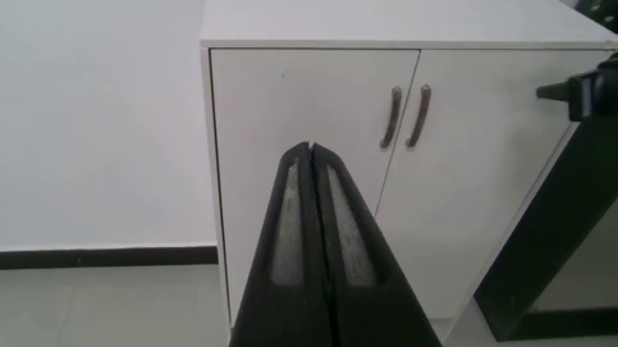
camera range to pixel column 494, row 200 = 70.3 centimetres.
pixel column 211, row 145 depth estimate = 53.6 centimetres.
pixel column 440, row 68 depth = 52.5 centimetres.
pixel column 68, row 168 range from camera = 88.9 centimetres.
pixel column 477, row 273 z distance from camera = 83.8 centimetres.
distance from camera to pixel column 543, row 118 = 60.3 centimetres.
